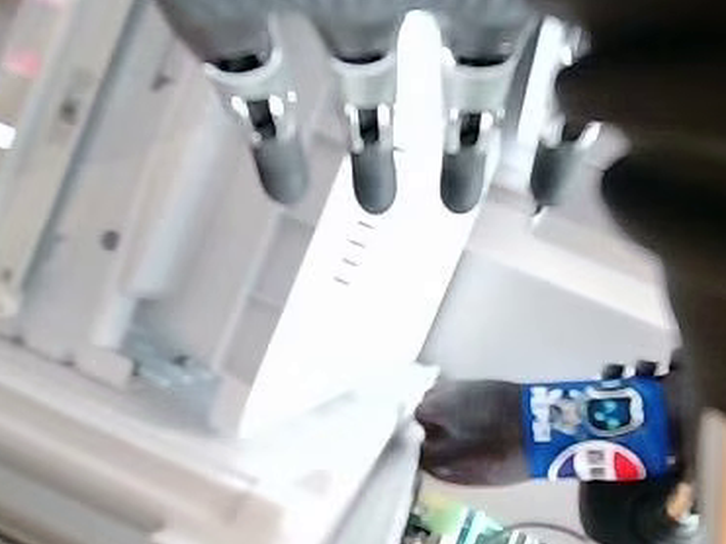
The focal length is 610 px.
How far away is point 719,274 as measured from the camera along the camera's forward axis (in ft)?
0.200

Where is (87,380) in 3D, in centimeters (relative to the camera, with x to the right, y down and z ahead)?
(-11.0, 4.5, 25.9)

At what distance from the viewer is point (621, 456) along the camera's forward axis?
0.992 ft

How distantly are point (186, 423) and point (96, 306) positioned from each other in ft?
0.199

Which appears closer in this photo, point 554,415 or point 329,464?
point 329,464

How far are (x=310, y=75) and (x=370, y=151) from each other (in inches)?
3.52

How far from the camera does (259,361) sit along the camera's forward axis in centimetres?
24.6

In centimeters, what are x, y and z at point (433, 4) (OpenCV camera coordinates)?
(1.0, -3.7, 9.3)

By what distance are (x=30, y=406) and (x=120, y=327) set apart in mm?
47

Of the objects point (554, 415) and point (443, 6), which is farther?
point (554, 415)

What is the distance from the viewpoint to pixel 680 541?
0.305 m

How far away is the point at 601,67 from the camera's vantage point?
0.208 ft

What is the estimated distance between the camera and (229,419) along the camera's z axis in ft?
0.807

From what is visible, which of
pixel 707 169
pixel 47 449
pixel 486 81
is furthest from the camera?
pixel 47 449

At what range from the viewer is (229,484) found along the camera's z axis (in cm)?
20.8

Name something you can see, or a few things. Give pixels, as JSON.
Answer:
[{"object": "cola bottle", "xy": [582, 433]}]

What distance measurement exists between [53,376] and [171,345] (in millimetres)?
44

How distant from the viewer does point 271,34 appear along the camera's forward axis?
119 mm
